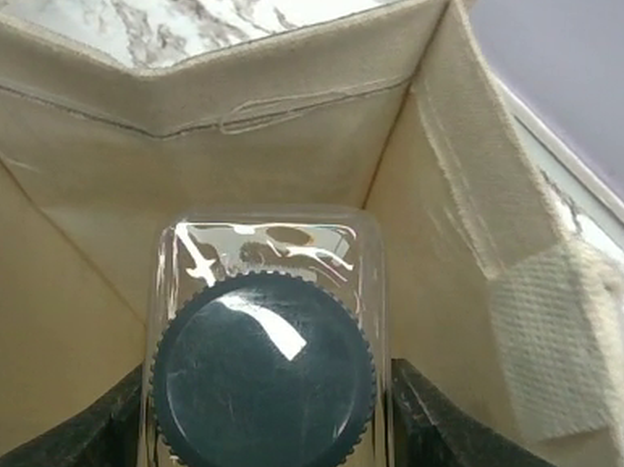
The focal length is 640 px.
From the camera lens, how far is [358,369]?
9.5 cm

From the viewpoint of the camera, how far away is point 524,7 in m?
0.486

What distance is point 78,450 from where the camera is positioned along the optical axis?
8.7 cm

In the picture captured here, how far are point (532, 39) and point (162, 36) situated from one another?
0.279 m

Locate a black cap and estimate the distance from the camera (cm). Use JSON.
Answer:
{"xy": [264, 385], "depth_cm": 9.3}

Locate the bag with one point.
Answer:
(26,223)

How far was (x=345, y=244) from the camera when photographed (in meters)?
0.118

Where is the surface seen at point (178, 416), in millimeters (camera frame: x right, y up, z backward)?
(-20, -27, -93)

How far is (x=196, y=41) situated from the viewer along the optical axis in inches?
19.34

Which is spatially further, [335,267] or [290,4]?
[290,4]

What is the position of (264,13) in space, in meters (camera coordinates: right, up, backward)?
(-0.037, 0.170, -0.511)

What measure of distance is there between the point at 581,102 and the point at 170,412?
47.9cm

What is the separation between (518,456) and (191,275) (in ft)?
0.211

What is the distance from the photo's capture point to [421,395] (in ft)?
0.374

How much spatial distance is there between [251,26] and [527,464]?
468 millimetres

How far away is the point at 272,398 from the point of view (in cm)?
9.3

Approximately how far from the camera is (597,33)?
1.485 ft
